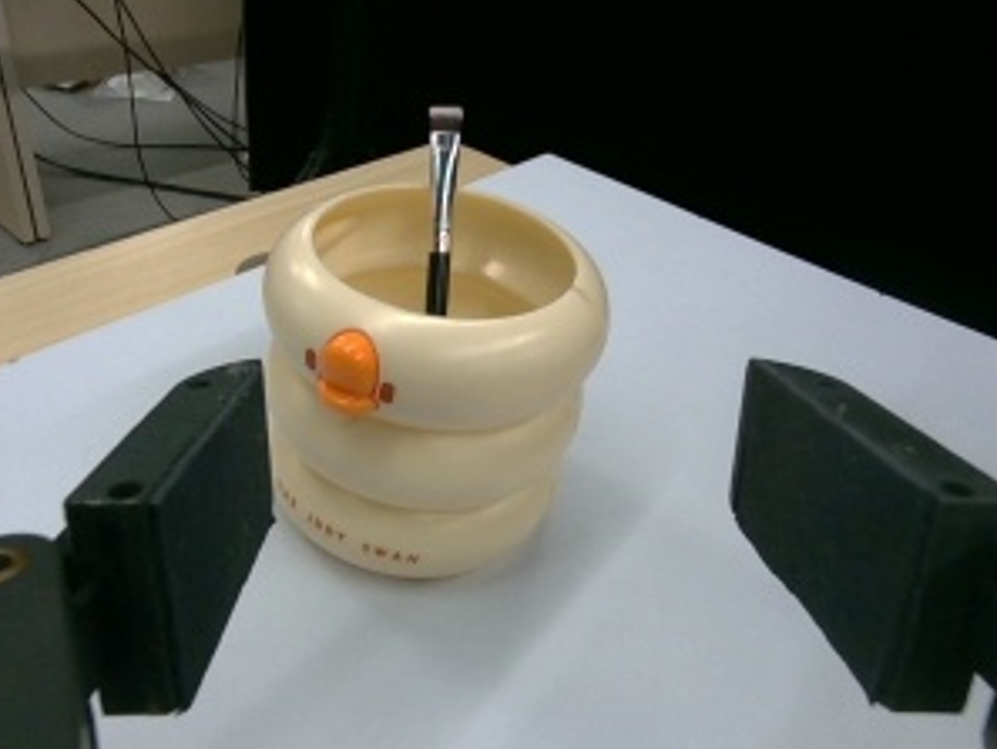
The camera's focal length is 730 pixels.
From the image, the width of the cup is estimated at 0.096 m.
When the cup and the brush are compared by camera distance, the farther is the brush.
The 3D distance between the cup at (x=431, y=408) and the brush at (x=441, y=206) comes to 0.080 m.
